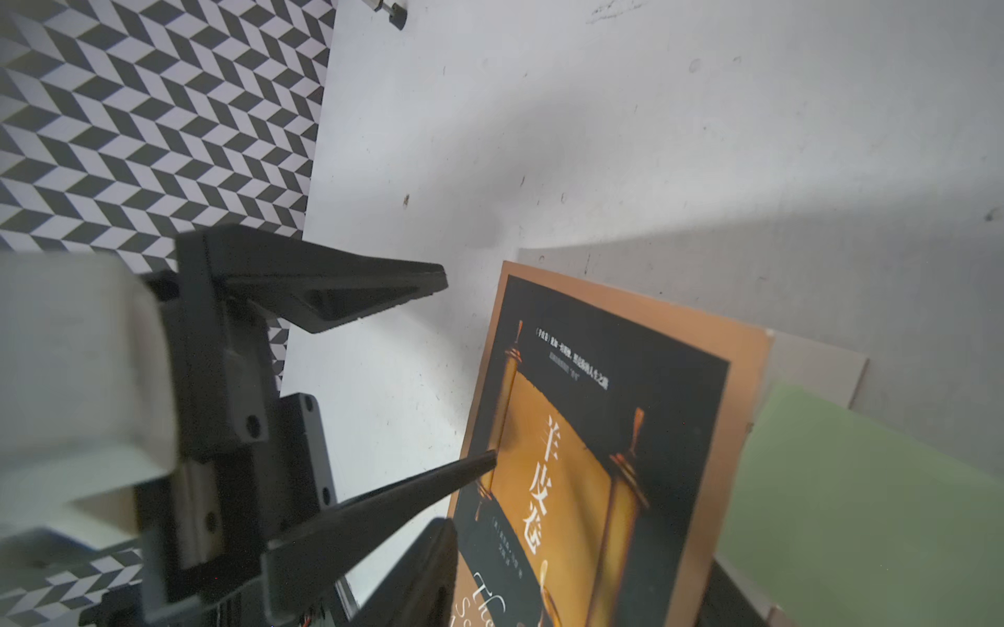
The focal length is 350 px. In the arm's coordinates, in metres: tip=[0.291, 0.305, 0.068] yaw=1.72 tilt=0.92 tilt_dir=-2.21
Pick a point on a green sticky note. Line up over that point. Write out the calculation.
Green sticky note: pixel (869, 516)
Going straight down, the gripper lands at: (575, 494)
Offset right in the image: about 0.070 m
Offset up in the image: about 0.005 m, ignoring height (the point only appears below the landing spot because of the viewpoint)
Image right, in the arm's axes = (cos(yaw), sin(yaw)) = (cos(1.72), sin(1.72)) = (-0.149, 0.989)
Image up, in the arm's axes = (-sin(yaw), cos(yaw)) = (-0.989, -0.149)
Move = offset right * image right + offset up * image up = 0.070 * (-0.149, 0.989) + 0.005 * (-0.989, -0.149) = (-0.015, 0.068) m
Target = tip + move = (0.291, 0.305) + (-0.015, 0.068) = (0.276, 0.373) m
Length of the move = sqrt((-0.015)^2 + 0.068^2) = 0.070 m
Lined up already (within 0.02 m)? 0.070 >= 0.02, so no
